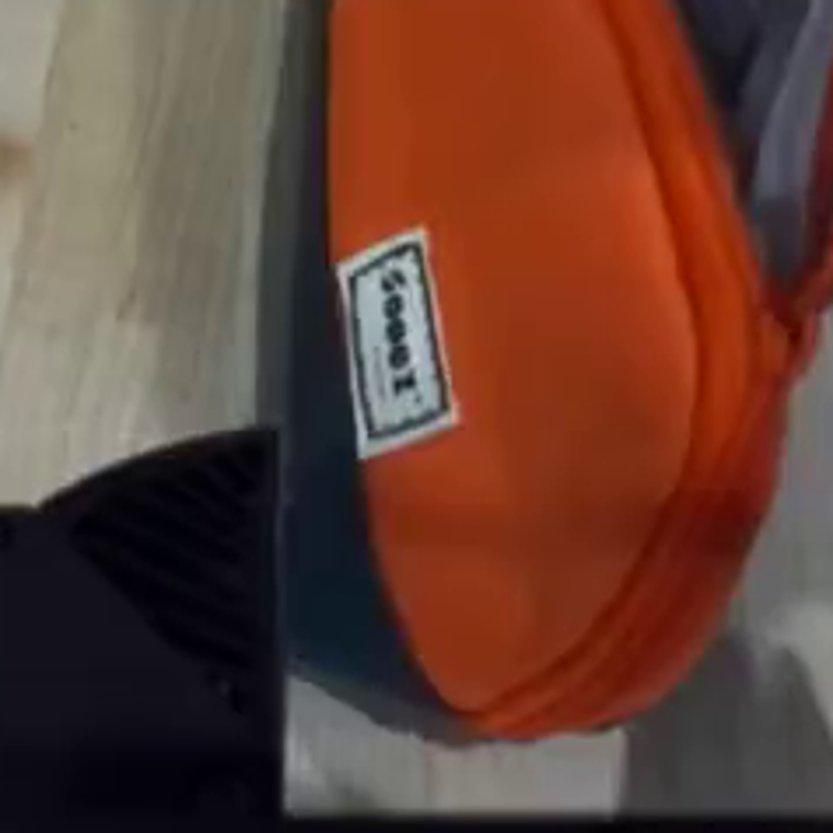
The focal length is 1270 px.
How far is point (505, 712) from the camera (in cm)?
20.5
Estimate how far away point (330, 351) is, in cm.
24.4
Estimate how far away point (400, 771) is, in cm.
23.8
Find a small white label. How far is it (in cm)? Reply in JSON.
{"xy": [400, 376], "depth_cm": 21.8}
